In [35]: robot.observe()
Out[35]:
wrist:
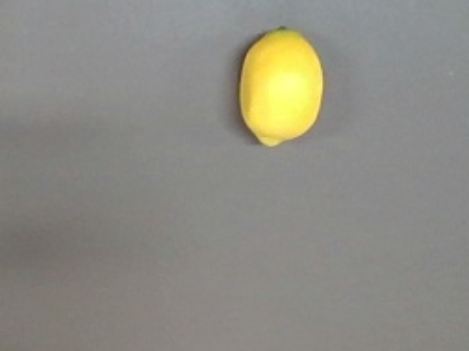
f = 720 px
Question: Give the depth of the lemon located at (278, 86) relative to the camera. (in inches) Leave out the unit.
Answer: 20.8

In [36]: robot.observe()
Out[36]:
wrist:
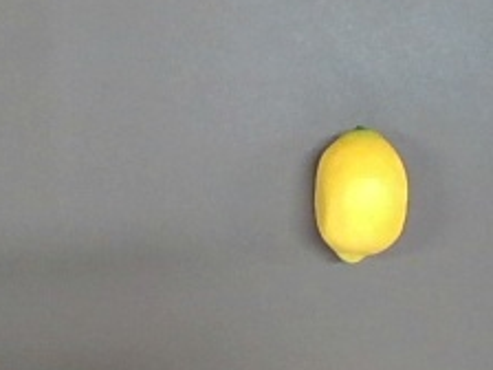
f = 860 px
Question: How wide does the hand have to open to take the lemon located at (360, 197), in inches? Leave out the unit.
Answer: 2.4

